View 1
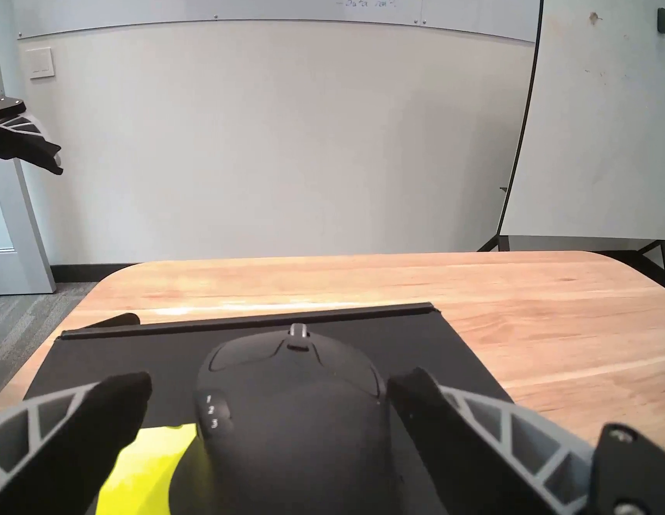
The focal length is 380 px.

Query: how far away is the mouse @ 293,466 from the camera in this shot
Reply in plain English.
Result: I'd say 8.6 cm.
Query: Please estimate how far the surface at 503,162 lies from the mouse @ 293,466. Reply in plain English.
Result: approx 215.1 cm
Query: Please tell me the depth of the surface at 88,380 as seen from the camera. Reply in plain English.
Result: Close to 14.6 cm.
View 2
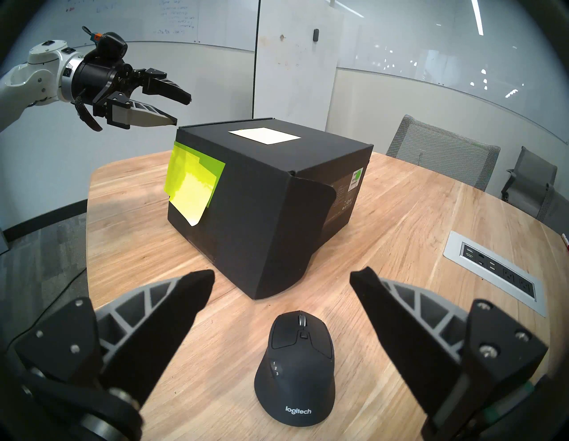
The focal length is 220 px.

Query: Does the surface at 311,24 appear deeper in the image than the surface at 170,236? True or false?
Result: true
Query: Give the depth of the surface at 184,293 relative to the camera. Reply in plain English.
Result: It's roughly 8.4 cm from the lens.
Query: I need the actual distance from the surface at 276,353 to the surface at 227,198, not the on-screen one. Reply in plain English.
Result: 16.7 cm
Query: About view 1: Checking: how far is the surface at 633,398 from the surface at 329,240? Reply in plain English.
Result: Roughly 166.0 cm.
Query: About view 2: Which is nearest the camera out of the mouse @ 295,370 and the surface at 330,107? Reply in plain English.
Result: The closer one is the mouse @ 295,370.
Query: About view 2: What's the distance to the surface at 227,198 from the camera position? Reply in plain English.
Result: 25.0 cm.
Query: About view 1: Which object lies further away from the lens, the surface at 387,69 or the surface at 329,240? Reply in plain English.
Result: The surface at 329,240, I'd say.
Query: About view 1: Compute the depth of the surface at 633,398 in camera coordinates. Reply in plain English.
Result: It's 37.9 cm away.
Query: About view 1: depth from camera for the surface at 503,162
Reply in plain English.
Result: The depth is 197.5 cm.
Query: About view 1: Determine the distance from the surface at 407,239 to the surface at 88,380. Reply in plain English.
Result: About 199.3 cm, straight-line.
